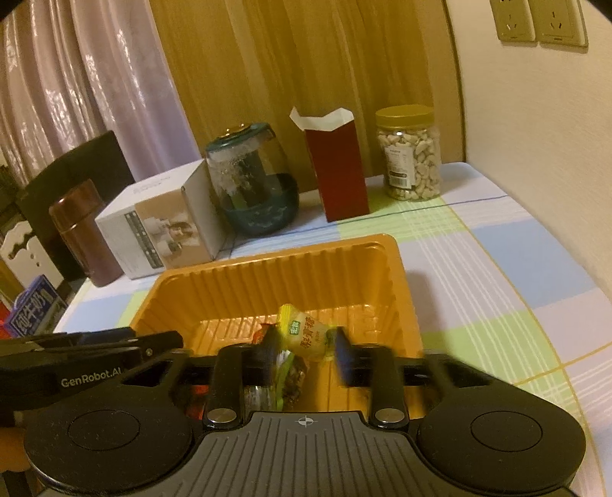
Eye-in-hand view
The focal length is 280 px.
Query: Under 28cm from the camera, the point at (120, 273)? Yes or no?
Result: no
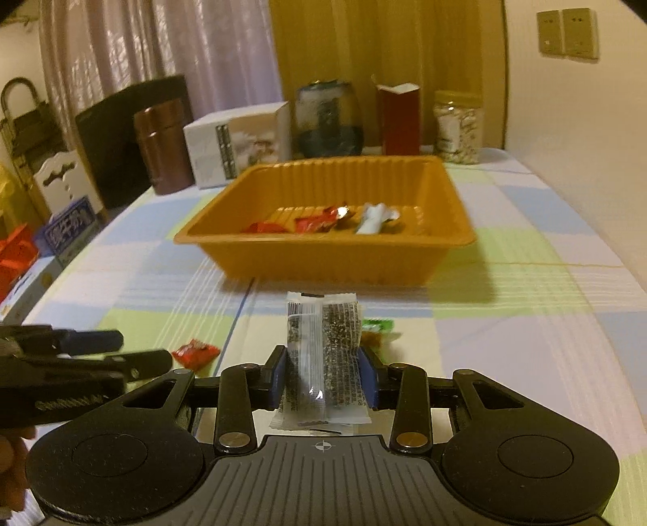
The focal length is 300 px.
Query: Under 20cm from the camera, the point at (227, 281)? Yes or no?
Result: no
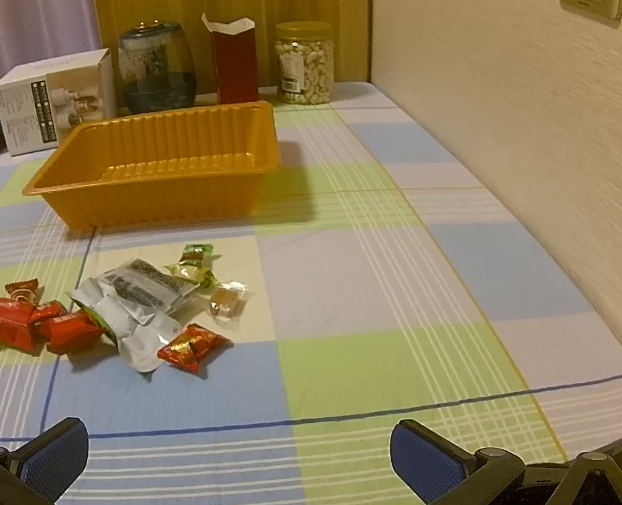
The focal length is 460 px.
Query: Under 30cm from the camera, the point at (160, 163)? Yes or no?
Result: no
